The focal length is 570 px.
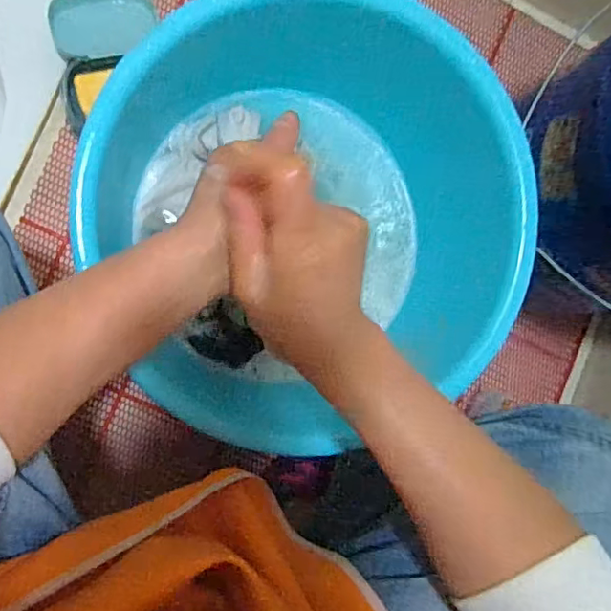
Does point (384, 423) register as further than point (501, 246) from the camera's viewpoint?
No

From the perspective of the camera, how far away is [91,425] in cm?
66.1

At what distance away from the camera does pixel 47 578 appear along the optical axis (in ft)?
1.011

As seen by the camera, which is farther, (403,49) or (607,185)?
(607,185)

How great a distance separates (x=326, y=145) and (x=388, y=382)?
0.304m

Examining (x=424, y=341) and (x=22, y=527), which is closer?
(x=22, y=527)

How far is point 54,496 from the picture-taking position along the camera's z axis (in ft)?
1.134

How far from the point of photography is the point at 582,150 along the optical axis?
53.9 centimetres

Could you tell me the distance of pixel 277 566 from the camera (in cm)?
38.7

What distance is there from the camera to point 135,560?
33.4 centimetres

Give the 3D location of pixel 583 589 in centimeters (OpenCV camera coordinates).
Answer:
(12.8, 13.4, 29.3)

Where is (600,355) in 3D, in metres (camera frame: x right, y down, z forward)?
(0.399, 0.070, 0.867)

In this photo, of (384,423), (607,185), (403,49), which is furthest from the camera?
(607,185)

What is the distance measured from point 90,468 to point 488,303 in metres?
0.479

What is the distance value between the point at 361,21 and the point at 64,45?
409 mm

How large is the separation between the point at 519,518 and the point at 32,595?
26.2 cm

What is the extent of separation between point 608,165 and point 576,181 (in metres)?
0.045

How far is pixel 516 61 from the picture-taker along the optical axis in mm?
856

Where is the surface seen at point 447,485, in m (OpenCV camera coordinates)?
(0.071, 0.094, 0.312)

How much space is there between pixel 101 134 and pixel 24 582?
0.296 meters

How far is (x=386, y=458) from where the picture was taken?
32.1 cm

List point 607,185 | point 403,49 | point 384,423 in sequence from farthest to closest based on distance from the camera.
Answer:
point 607,185 → point 403,49 → point 384,423

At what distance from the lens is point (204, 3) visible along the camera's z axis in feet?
1.321
